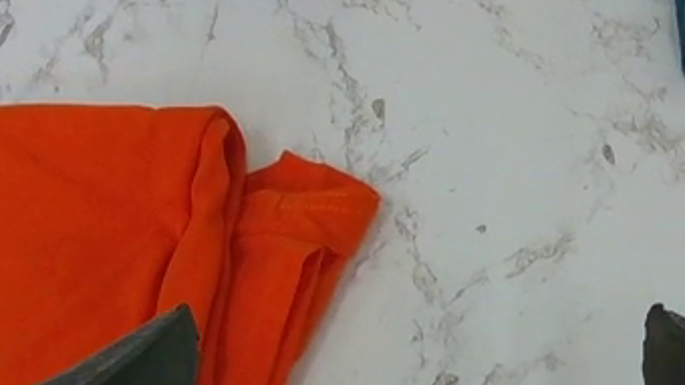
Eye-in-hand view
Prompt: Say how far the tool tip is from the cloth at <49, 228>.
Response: About 12 inches.

